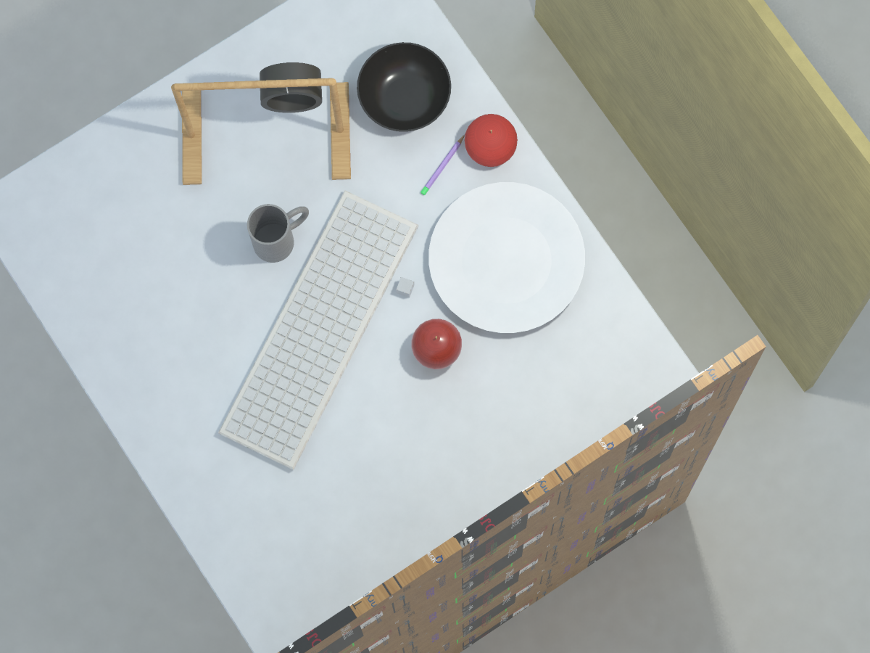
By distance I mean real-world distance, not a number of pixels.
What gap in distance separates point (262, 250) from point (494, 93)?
1.505 feet

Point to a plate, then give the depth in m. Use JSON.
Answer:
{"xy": [507, 257], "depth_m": 3.778}

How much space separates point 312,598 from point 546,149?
135.6 centimetres

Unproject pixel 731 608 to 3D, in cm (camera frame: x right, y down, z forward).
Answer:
(55.2, 52.5, 448.6)

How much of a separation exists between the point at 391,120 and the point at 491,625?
1.042 meters

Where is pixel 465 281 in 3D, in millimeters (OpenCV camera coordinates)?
(48, -70, 3768)

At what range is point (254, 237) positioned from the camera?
3787mm

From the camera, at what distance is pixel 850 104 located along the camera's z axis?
15.484ft

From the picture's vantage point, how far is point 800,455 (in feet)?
14.939

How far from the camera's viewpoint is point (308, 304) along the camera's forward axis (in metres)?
3.750

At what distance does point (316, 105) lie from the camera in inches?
146.09

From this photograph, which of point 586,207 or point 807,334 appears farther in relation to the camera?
point 586,207

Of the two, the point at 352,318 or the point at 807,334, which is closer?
the point at 352,318

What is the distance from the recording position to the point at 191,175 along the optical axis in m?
3.809

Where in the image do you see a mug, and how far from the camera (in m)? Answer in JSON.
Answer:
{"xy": [273, 231], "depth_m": 3.793}

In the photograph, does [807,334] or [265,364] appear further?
[807,334]

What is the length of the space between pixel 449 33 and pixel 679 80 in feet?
1.536

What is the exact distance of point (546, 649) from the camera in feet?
14.671

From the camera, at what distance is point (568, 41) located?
4.641 m
